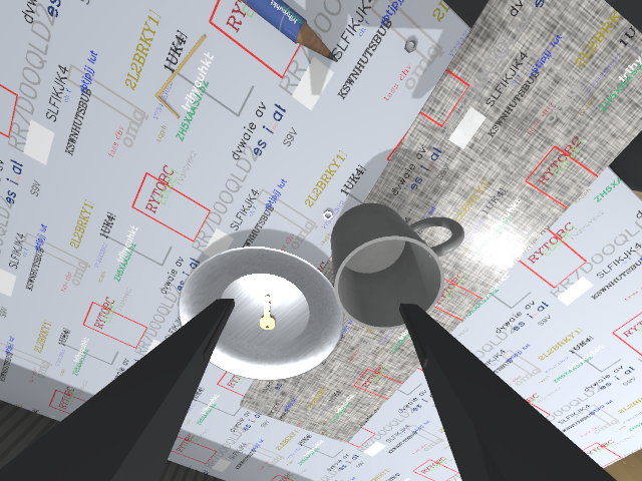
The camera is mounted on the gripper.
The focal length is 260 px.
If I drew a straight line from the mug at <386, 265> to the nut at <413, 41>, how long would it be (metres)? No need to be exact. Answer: Roughly 0.23 m
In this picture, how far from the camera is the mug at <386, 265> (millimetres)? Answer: Roughly 315 mm
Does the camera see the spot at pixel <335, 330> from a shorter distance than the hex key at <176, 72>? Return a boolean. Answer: False
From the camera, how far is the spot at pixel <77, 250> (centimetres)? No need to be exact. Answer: Roughly 32 cm
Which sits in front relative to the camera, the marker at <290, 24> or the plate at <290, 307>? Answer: The marker
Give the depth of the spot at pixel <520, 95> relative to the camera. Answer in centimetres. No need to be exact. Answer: Roughly 25 cm
